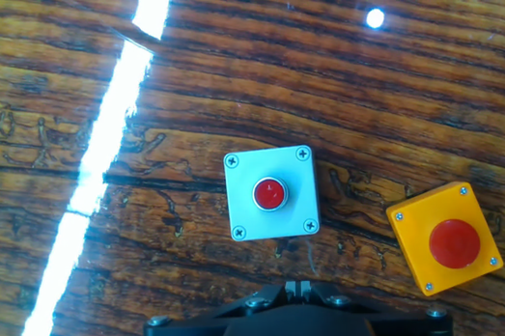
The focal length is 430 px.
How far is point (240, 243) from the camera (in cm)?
44.5
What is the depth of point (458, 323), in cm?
43.4
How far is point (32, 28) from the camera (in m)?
0.454
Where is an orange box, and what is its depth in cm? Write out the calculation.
Pixel: (436, 220)
Edges: (426, 192), (463, 282)
Size in the image = √((463 − 426)² + (282 − 192)²) = 97 px
True size ≈ 8.2 cm
Depth = focal length × true size ÷ size in the image = 430 × 8.2 ÷ 97 = 36.4 cm
